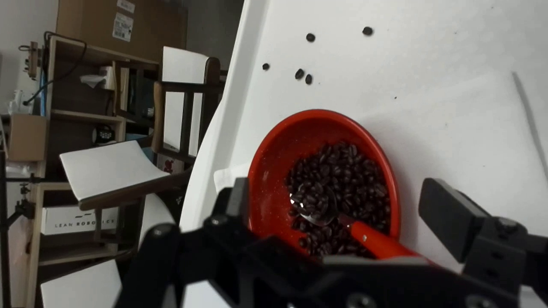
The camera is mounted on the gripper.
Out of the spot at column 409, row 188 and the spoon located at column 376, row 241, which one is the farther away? The spot at column 409, row 188 is more distant.
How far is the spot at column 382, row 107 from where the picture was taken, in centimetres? The camera is 27.9cm from the spot at column 382, row 107.
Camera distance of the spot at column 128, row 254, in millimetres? Its depth is about 1482mm.
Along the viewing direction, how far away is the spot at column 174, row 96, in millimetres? I'd say 1022mm.
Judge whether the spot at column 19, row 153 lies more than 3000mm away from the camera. no
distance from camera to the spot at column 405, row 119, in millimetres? 256mm.
